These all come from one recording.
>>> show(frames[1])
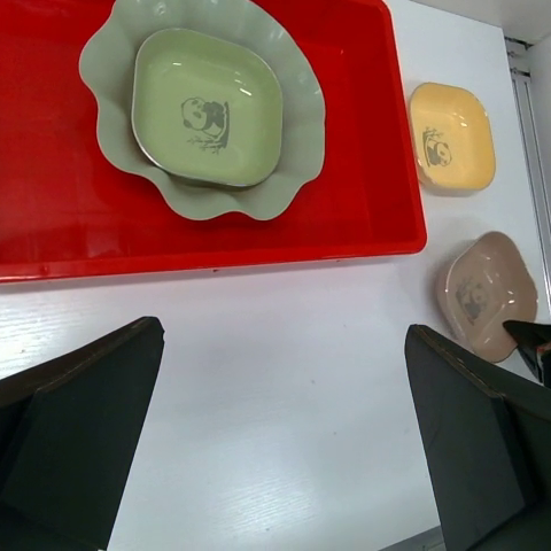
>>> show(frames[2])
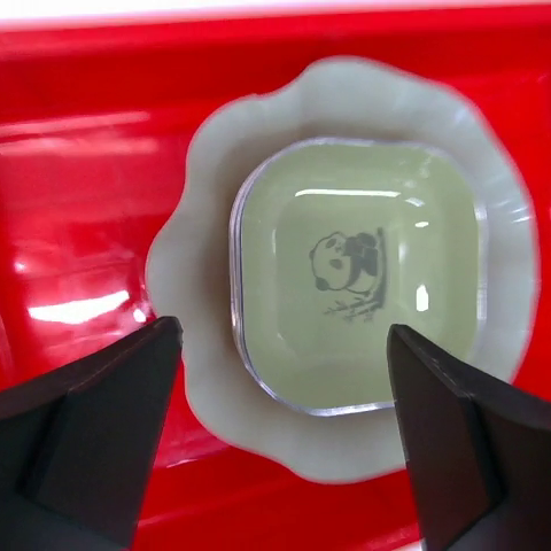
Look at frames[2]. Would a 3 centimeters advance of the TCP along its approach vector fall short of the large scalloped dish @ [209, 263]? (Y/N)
Y
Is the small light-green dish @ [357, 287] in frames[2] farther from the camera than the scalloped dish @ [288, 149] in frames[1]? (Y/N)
N
